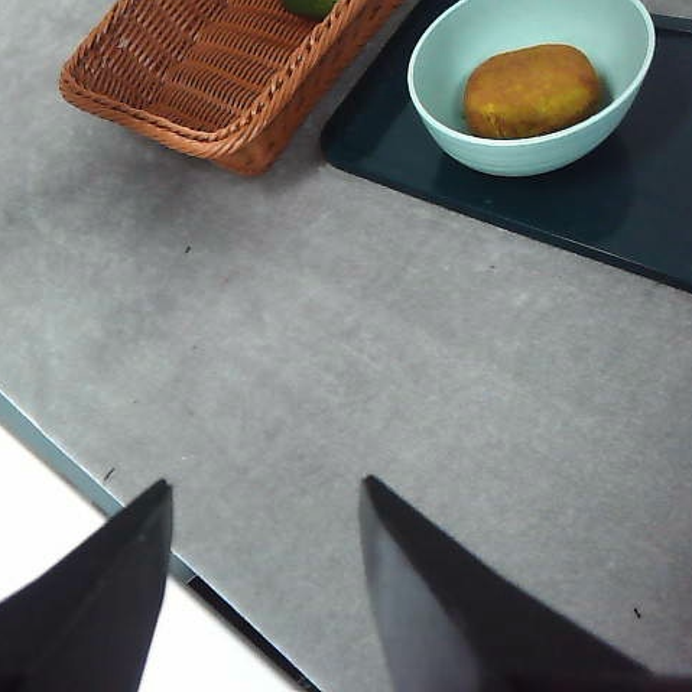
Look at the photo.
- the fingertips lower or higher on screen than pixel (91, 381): Lower.
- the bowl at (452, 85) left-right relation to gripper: Right.
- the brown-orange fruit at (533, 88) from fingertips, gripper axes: 14 centimetres right, 7 centimetres up, 26 centimetres forward.
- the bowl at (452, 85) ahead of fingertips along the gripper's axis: 31 centimetres.
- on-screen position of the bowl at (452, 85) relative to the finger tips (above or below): Above.
